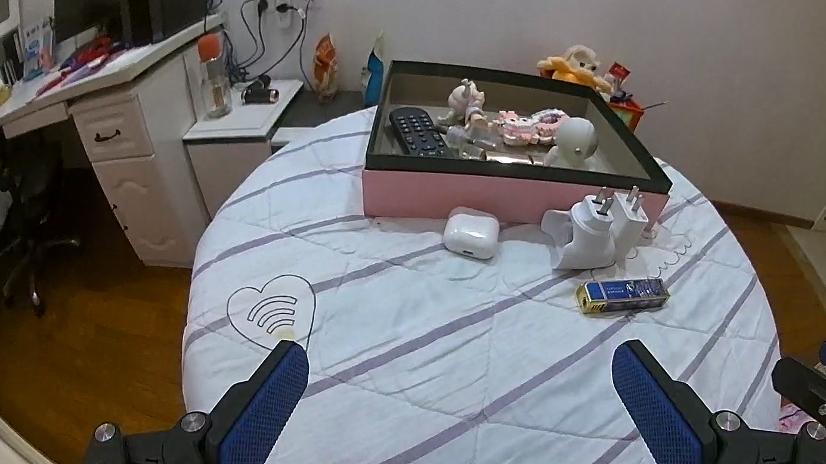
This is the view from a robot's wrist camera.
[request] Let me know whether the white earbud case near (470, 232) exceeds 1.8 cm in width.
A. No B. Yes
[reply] B. Yes
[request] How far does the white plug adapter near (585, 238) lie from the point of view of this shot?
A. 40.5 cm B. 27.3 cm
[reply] B. 27.3 cm
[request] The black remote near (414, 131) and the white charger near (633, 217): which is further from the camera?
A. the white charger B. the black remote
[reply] B. the black remote
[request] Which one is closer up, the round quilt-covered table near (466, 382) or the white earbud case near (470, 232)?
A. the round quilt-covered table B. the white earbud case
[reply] A. the round quilt-covered table
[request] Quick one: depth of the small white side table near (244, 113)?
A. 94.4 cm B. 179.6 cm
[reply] A. 94.4 cm
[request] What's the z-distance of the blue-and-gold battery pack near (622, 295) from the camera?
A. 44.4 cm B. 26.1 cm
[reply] B. 26.1 cm
